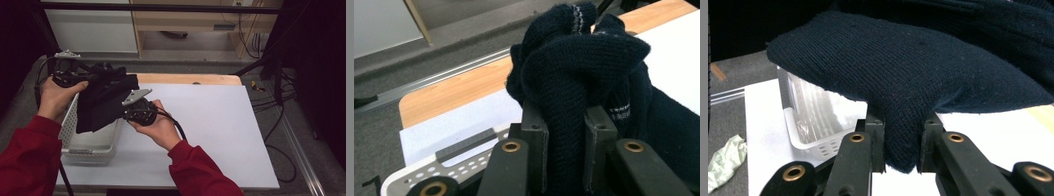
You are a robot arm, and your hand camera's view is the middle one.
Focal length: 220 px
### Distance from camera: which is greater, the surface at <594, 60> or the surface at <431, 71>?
surface at <431, 71>

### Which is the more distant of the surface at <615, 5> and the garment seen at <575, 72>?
surface at <615, 5>

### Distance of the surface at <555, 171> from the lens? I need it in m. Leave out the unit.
0.086

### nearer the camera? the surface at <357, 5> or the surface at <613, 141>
surface at <613, 141>

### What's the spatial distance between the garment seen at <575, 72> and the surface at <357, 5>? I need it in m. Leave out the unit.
1.376

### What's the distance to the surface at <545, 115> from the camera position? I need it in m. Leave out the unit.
0.087

